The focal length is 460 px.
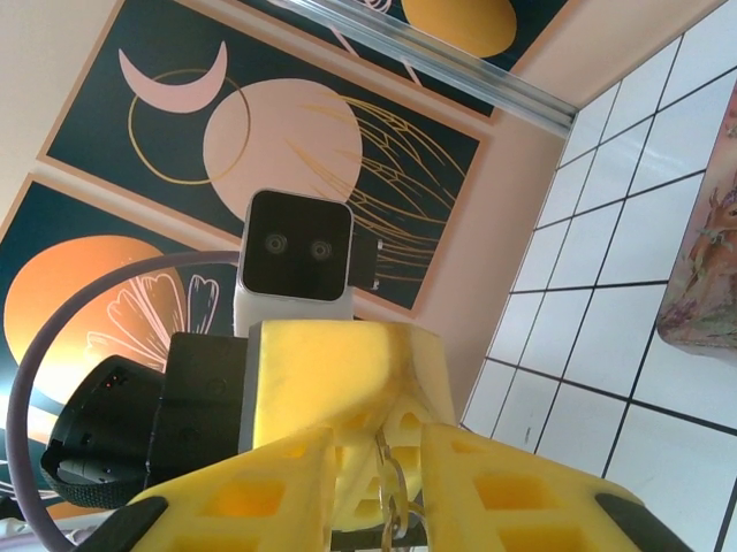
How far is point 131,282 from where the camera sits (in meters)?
0.687

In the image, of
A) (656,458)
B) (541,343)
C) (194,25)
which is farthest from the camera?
(194,25)

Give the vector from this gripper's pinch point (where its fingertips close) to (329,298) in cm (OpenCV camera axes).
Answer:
(-1.7, -2.8, 8.2)

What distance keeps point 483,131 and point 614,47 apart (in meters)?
0.218

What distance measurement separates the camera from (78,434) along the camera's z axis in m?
0.197

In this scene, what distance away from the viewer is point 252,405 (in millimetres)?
103

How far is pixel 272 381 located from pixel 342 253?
87 millimetres

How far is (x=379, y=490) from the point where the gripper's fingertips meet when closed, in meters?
0.018

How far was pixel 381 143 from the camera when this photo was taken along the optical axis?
2.428ft

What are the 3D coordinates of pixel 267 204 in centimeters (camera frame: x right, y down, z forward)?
(-3.9, -3.0, 17.6)

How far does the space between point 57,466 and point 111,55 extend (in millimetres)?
707

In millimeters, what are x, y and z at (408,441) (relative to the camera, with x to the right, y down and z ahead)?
(8, 34, 96)

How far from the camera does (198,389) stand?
0.151m

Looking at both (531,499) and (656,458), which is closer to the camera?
(531,499)

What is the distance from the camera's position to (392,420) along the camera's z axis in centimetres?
9.1

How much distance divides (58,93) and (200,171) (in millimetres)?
242

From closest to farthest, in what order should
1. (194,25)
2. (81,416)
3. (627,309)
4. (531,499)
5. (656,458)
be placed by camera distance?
(531,499)
(81,416)
(656,458)
(627,309)
(194,25)

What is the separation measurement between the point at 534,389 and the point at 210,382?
1.376 ft

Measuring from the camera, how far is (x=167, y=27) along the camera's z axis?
2.322 feet

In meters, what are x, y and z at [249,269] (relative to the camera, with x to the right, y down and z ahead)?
(-0.045, -0.004, 0.171)

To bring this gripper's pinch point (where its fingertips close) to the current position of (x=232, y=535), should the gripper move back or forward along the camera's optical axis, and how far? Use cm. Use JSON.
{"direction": "back", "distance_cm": 3.5}

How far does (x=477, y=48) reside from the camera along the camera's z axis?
706 mm

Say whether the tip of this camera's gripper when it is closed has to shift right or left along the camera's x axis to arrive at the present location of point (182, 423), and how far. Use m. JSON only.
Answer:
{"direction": "left", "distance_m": 0.062}

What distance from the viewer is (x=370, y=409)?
0.289 feet

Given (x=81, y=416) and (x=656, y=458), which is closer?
(x=81, y=416)

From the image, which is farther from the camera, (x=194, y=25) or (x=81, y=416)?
(x=194, y=25)

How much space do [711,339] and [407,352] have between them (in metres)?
0.178
